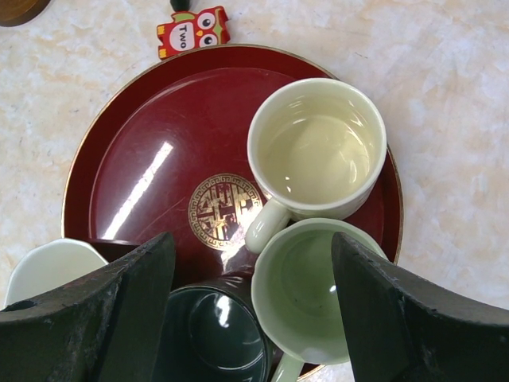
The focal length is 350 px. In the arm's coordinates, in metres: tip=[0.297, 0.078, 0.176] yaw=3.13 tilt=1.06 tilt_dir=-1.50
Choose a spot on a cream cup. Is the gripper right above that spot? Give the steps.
Cream cup: at (316, 150)
Where the gripper would land: (271, 245)
Offset right in the picture ≈ 0.032 m
Offset up in the picture ≈ 0.086 m
Picture right, in the arm's axes = (cos(yaw), sin(yaw)) = (cos(3.13), sin(3.13)) = (-1.000, 0.012)
Picture up, in the arm's axes = (-sin(yaw), cos(yaw)) = (-0.012, -1.000)
Move = offset right * picture right + offset up * picture up = 0.032 * (-1.000, 0.012) + 0.086 * (-0.012, -1.000) = (-0.033, -0.086) m
Target = tip + move = (0.297, 0.078) + (-0.033, -0.086) = (0.264, -0.008) m
Distance to move = sqrt((-0.033)^2 + (-0.086)^2) = 0.092 m
Lined up (within 0.02 m)? 0.092 >= 0.02, so no
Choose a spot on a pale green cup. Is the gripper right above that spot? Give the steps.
Pale green cup: at (302, 290)
Where the gripper would land: (271, 245)
Offset right in the picture ≈ 0.017 m
Offset up in the picture ≈ -0.032 m
Picture right, in the arm's axes = (cos(yaw), sin(yaw)) = (cos(3.13), sin(3.13)) = (-1.000, 0.012)
Picture up, in the arm's axes = (-sin(yaw), cos(yaw)) = (-0.012, -1.000)
Move = offset right * picture right + offset up * picture up = 0.017 * (-1.000, 0.012) + (-0.032) * (-0.012, -1.000) = (-0.017, 0.032) m
Target = tip + move = (0.297, 0.078) + (-0.017, 0.032) = (0.280, 0.110) m
Distance to move = sqrt((-0.017)^2 + 0.032^2) = 0.036 m
Lined up (within 0.02 m)? 0.036 >= 0.02, so no
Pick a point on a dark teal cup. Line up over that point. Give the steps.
Dark teal cup: at (219, 334)
Where the gripper would land: (271, 245)
Offset right in the picture ≈ -0.054 m
Offset up in the picture ≈ -0.073 m
Picture right, in the arm's axes = (cos(yaw), sin(yaw)) = (cos(3.13), sin(3.13)) = (-1.000, 0.012)
Picture up, in the arm's axes = (-sin(yaw), cos(yaw)) = (-0.012, -1.000)
Move = offset right * picture right + offset up * picture up = -0.054 * (-1.000, 0.012) + (-0.073) * (-0.012, -1.000) = (0.055, 0.072) m
Target = tip + move = (0.297, 0.078) + (0.055, 0.072) = (0.352, 0.150) m
Distance to move = sqrt(0.055^2 + 0.072^2) = 0.091 m
Lined up already (within 0.02 m)? 0.091 >= 0.02, so no
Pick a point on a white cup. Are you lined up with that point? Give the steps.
White cup: at (52, 267)
Where the gripper would land: (271, 245)
Offset right in the picture ≈ -0.139 m
Offset up in the picture ≈ -0.014 m
Picture right, in the arm's axes = (cos(yaw), sin(yaw)) = (cos(3.13), sin(3.13)) = (-1.000, 0.012)
Picture up, in the arm's axes = (-sin(yaw), cos(yaw)) = (-0.012, -1.000)
Move = offset right * picture right + offset up * picture up = -0.139 * (-1.000, 0.012) + (-0.014) * (-0.012, -1.000) = (0.139, 0.012) m
Target = tip + move = (0.297, 0.078) + (0.139, 0.012) = (0.436, 0.090) m
Distance to move = sqrt(0.139^2 + 0.012^2) = 0.140 m
Lined up (within 0.02 m)? 0.140 >= 0.02, so no
